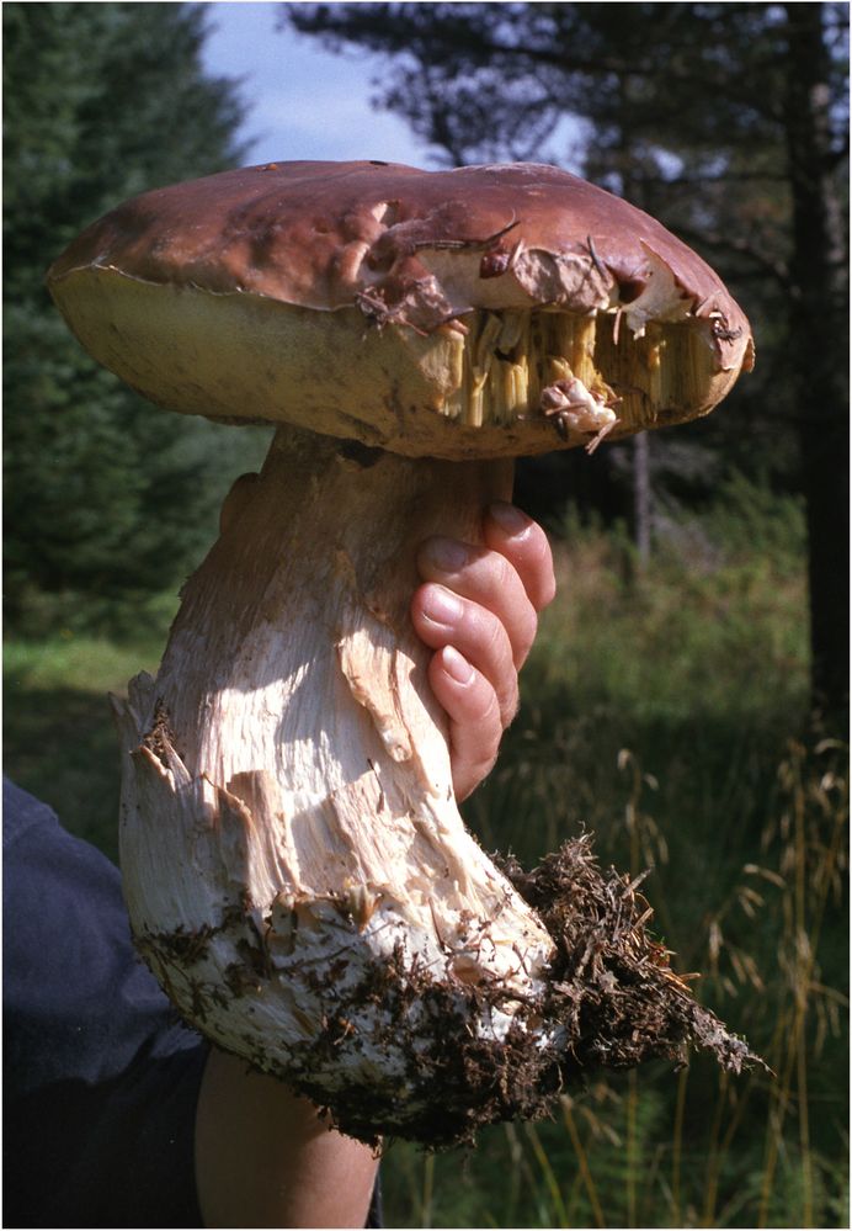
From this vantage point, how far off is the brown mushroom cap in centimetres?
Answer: 34
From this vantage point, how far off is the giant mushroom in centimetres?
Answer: 39
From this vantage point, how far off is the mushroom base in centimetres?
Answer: 37
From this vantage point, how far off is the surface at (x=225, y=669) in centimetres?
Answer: 39
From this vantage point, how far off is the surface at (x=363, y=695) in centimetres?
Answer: 38
